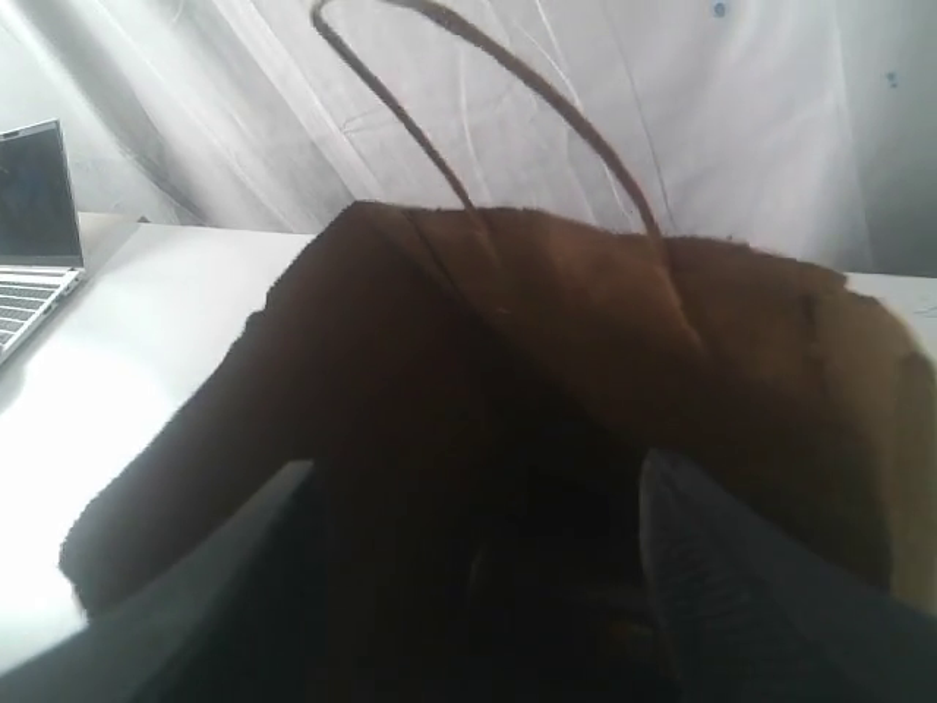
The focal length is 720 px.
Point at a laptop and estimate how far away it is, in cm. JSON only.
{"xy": [40, 245], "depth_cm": 98.9}
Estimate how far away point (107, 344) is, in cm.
80.8
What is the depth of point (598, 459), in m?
0.340
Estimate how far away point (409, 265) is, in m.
0.286
